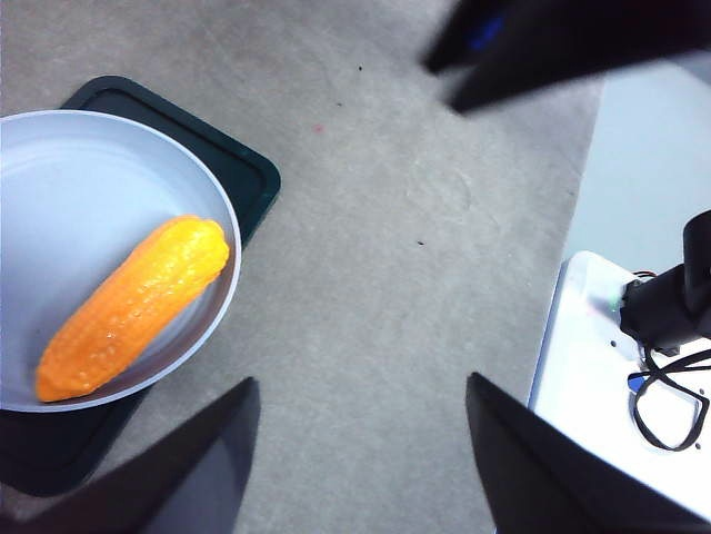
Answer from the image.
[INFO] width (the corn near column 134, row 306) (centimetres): 4.4
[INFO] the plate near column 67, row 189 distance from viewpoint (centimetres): 35.1
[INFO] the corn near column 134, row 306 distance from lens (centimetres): 29.6
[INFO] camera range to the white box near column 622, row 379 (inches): 17.0
